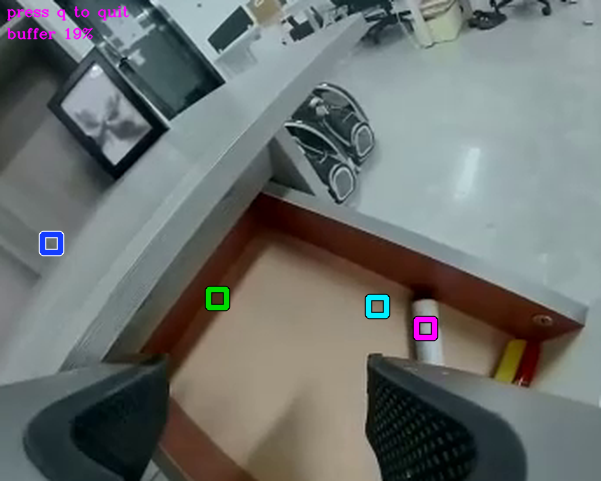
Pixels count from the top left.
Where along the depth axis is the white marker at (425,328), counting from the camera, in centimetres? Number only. 16.6
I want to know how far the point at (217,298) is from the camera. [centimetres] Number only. 21.9
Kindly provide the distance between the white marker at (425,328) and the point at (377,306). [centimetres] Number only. 3.7
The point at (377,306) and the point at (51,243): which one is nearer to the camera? point at (377,306)
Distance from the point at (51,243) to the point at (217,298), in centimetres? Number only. 38.3
